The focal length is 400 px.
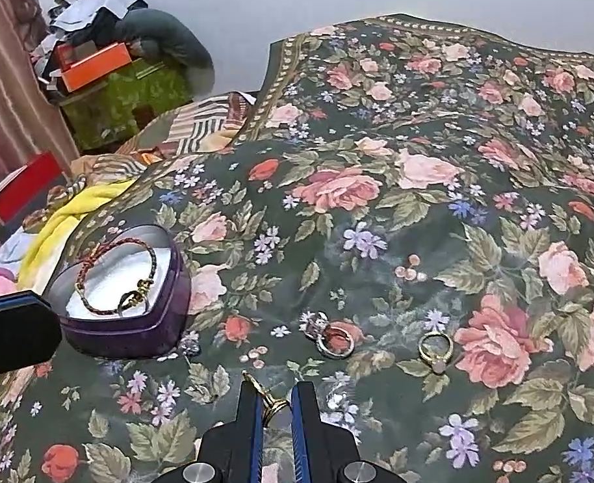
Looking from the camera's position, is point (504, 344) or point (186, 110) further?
point (186, 110)

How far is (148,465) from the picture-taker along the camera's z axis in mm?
169

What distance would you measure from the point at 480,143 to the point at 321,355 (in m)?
0.307

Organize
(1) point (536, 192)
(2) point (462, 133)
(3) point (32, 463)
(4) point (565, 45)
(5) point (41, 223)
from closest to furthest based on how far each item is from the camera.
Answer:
1. (3) point (32, 463)
2. (1) point (536, 192)
3. (2) point (462, 133)
4. (5) point (41, 223)
5. (4) point (565, 45)

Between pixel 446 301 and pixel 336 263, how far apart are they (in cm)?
7.2

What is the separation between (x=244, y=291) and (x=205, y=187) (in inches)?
5.80

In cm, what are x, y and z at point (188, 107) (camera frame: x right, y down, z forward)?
(-32.3, -41.9, 115.9)

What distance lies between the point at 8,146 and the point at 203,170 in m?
1.625

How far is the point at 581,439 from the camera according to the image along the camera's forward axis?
0.121m

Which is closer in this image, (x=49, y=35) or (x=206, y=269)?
(x=206, y=269)

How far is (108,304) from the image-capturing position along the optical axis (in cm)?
23.9

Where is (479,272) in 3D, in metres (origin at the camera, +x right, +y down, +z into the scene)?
(0.109, 0.016, 0.223)

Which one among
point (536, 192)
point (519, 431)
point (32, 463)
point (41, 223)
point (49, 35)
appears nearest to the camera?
point (519, 431)

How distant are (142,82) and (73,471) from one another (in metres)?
1.648

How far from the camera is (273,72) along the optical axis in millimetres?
705

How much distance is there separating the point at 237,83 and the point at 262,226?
5.308 ft

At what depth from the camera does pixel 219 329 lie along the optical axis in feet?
0.772

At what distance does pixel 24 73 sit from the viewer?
4.678 feet

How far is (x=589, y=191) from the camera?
0.411 m

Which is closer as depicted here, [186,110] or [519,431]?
[519,431]

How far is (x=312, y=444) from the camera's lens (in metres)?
0.083

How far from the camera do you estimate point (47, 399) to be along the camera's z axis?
0.204 m

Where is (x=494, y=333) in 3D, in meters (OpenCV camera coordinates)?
(0.111, 0.048, 0.201)
